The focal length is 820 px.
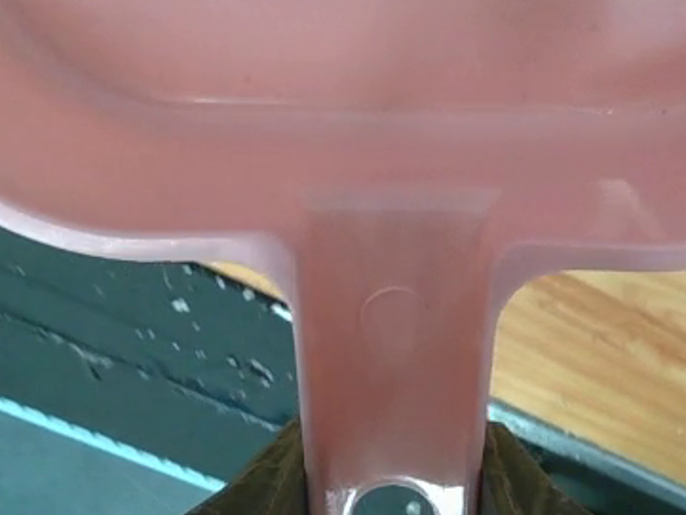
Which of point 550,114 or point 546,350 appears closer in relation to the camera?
point 550,114

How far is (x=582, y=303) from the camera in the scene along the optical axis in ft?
0.947

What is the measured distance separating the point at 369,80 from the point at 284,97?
0.041 feet

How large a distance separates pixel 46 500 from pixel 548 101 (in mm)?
377

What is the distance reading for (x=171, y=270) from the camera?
30.4 cm

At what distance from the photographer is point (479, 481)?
0.353ft

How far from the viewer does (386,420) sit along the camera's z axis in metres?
0.112

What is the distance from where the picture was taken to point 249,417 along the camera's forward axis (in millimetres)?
346

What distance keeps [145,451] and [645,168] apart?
0.311 m

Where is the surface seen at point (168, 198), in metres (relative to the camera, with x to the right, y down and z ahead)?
(-0.022, -0.007, 0.108)

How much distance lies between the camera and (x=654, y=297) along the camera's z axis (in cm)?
28.3

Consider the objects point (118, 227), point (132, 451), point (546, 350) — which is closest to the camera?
point (118, 227)

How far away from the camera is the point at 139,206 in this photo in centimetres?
10.6

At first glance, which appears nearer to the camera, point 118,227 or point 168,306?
point 118,227

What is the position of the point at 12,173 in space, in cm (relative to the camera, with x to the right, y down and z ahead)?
(-4.0, -1.0, 10.4)

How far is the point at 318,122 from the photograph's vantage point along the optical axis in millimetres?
118

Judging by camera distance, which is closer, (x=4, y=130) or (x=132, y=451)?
(x=4, y=130)

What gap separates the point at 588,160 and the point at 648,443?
261 mm

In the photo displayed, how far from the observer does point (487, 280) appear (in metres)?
0.105

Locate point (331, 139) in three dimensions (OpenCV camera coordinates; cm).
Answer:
(-0.1, -1.6, 11.5)

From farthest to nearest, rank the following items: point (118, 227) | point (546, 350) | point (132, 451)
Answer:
point (132, 451) → point (546, 350) → point (118, 227)

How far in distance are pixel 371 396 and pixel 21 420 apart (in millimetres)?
304

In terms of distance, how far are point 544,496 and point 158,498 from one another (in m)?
0.337
